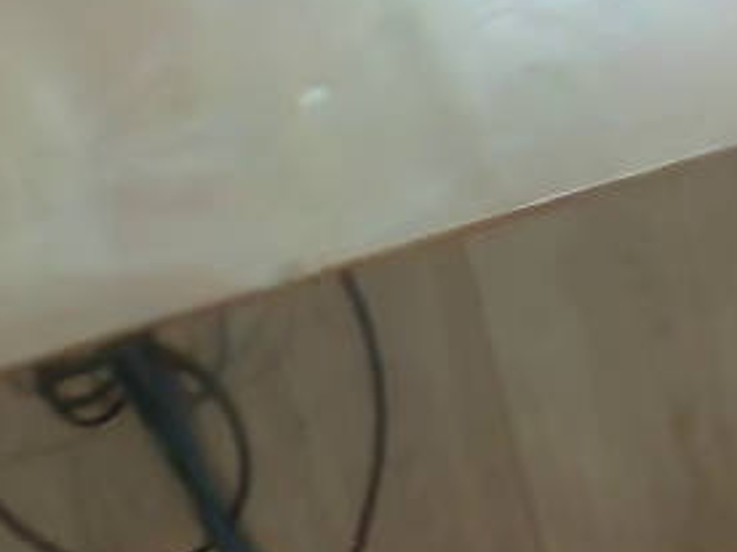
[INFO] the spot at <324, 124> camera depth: 35.8 centimetres.
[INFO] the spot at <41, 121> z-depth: 35.5 centimetres.
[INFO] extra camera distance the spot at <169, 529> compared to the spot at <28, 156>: 78.3 centimetres.
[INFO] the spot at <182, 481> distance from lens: 113.5 centimetres.
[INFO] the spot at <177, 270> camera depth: 36.0 centimetres.
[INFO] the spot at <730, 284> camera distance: 113.0 centimetres.
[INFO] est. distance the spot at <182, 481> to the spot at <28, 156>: 79.9 centimetres.
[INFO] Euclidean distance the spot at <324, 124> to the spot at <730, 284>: 81.5 centimetres.
